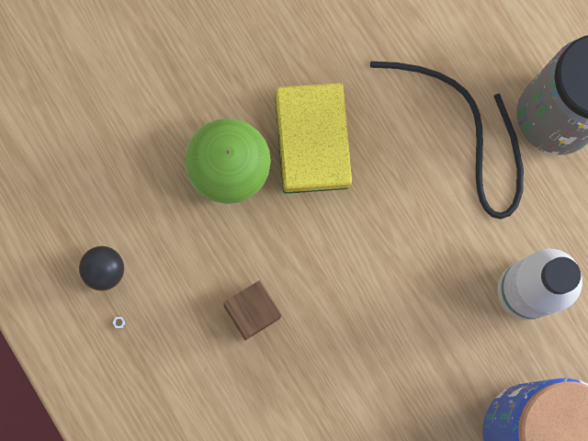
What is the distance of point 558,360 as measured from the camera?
110.9cm

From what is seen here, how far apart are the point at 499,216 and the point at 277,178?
0.684 feet

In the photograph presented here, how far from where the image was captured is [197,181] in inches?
41.90

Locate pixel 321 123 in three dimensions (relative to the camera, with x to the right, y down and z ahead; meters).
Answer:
(0.025, -0.088, 1.104)

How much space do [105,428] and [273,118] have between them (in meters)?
0.320

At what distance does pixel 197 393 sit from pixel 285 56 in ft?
1.061

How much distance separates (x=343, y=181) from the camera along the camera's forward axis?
43.17 inches

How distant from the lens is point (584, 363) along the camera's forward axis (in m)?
1.110

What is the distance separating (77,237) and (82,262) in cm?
4.2

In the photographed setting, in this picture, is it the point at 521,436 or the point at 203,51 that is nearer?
the point at 521,436

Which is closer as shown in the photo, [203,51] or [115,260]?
[115,260]

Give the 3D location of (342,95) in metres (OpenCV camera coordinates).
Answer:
(0.044, -0.115, 1.110)

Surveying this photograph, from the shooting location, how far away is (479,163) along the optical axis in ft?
3.703

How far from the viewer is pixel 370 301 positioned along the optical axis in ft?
3.631

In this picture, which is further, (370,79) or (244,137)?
(370,79)

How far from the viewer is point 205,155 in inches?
41.44

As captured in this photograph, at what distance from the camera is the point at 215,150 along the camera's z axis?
1.051 meters
